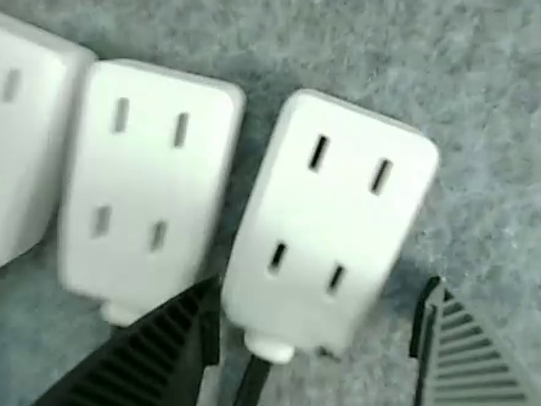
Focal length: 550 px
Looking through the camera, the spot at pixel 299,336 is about eleven centimetres away.
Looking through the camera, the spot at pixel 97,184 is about eleven centimetres away.
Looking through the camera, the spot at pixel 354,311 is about eleven centimetres away.
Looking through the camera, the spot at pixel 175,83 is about ten centimetres away.
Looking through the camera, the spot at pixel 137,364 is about ten centimetres away.
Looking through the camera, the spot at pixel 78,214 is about eleven centimetres away.
